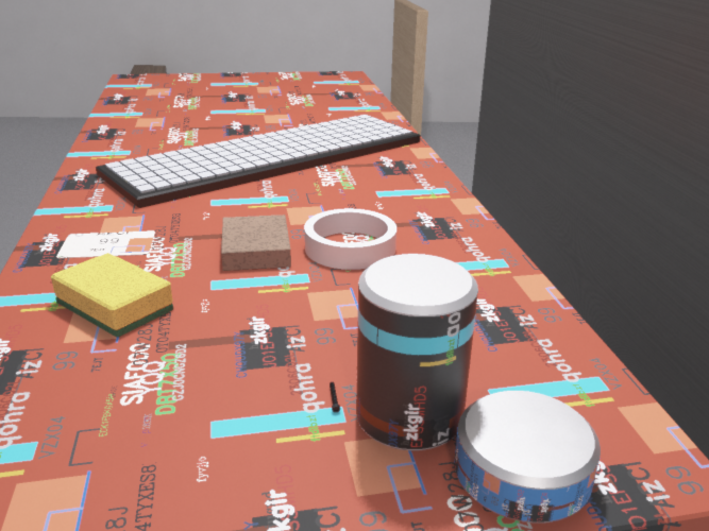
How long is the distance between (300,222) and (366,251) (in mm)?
129

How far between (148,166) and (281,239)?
0.28 metres

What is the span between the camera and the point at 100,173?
860 mm

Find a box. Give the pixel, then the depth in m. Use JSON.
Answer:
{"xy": [255, 242], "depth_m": 0.667}

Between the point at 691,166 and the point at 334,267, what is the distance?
49.7 cm

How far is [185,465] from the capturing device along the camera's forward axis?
0.43m

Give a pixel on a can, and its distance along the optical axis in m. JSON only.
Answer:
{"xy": [414, 349], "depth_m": 0.402}

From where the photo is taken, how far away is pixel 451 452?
0.44 meters

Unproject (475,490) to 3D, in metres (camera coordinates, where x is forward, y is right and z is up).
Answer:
(0.398, 0.071, -0.131)

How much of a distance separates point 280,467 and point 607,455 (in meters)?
0.21

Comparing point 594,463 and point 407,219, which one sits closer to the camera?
point 594,463

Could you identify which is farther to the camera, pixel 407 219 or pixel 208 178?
pixel 208 178

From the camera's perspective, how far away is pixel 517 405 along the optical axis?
0.43 metres

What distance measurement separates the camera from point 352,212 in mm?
728

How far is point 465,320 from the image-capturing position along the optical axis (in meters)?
0.41

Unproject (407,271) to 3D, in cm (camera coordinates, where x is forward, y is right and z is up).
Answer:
(42.9, 3.3, -0.4)

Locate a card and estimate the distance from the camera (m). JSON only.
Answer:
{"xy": [106, 243], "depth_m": 0.704}

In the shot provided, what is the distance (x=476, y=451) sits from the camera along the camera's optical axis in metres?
0.39

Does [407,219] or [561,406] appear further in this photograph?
[407,219]

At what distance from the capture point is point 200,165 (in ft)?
2.86
